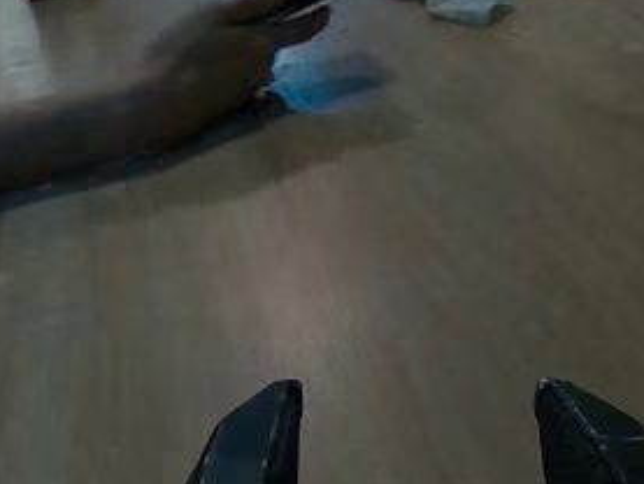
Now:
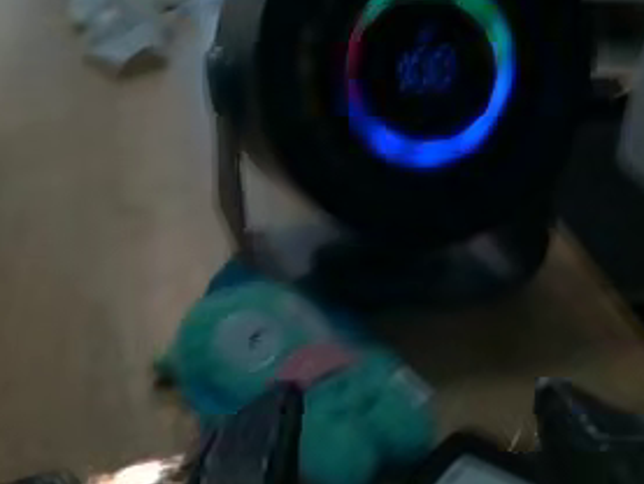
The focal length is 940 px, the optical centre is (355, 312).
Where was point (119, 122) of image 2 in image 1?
[529, 58]
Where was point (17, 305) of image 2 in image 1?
[620, 204]
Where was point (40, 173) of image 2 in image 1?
[508, 108]
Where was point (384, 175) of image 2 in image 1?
out of view
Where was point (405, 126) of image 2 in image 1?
out of view
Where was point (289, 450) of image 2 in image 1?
on the gripper
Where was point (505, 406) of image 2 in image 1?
out of view
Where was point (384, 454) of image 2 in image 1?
out of view
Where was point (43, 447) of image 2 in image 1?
out of view
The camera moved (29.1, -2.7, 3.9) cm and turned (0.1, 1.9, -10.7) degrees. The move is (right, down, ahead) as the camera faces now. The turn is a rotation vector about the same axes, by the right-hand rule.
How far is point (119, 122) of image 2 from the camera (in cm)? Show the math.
In image 1: (529, 58)
Lens distortion: small
With the camera's turn undone = (529, 58) rotated by (-0.1, -1.9, 10.7) degrees = (541, 95)
Shift in x = 541 − 119 = 422 px
Pixels from centre = 541 − 355 = 186 px
Depth = (focal length × move right − pixels from centre × move ahead) ÷ shift = (940 × 29.1 − 186 × 3.9) ÷ 422 = (27354 − 725.4) ÷ 422 = 26628.6 ÷ 422 = 63.1 cm
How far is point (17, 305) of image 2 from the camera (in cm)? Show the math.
In image 1: (620, 204)
Lens distortion: small
With the camera's turn undone = (620, 204) rotated by (-0.1, -1.9, 10.7) degrees = (602, 254)
Shift in x = 602 − 17 = 585 px
Pixels from centre = 602 − 355 = 247 px
Depth = (focal length × move right − pixels from centre × move ahead) ÷ shift = (940 × 29.1 − 247 × 3.9) ÷ 585 = (27354 − 963.3) ÷ 585 = 26390.7 ÷ 585 = 45.1 cm
